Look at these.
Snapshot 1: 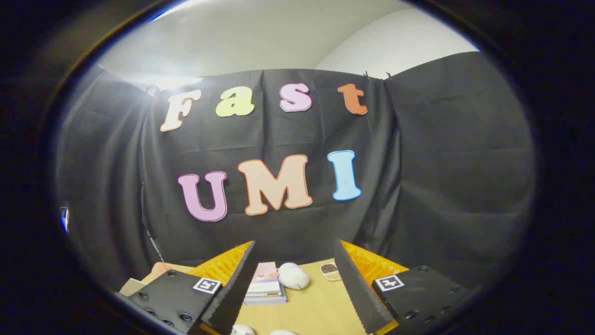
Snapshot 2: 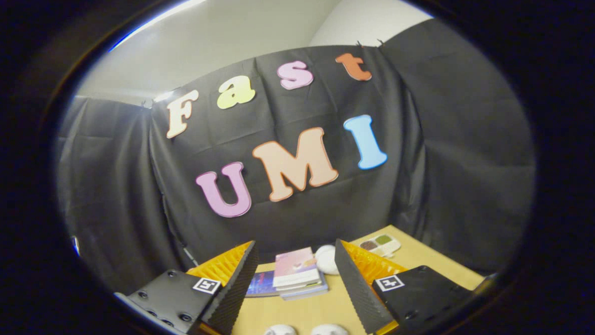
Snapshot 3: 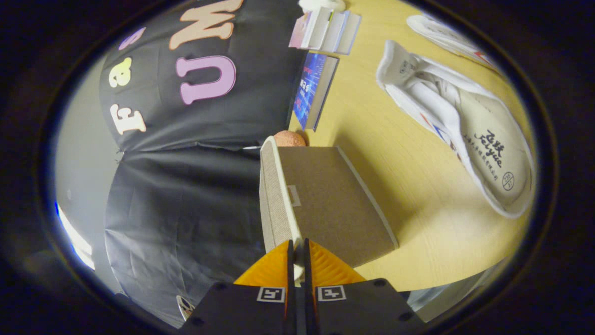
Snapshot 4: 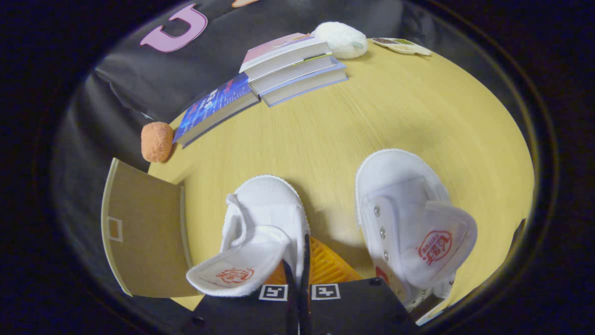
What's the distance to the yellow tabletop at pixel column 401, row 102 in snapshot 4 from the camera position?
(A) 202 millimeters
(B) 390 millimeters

A

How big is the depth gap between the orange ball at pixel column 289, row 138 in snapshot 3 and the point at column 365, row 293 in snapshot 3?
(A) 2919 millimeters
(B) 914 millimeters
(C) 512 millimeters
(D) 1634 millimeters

C

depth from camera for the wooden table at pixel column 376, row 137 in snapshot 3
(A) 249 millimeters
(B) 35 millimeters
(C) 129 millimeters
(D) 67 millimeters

A

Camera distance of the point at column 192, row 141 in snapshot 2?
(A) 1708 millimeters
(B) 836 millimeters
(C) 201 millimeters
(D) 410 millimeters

B

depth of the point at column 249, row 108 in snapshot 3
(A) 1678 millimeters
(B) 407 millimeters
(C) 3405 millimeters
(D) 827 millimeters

D

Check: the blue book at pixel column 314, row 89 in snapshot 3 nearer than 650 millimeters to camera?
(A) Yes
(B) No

A

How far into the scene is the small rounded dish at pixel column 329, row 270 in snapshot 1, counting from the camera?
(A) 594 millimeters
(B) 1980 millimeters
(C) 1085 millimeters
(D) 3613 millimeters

A

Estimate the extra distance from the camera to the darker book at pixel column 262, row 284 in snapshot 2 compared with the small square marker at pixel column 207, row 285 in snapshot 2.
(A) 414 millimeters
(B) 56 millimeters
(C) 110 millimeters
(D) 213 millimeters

A

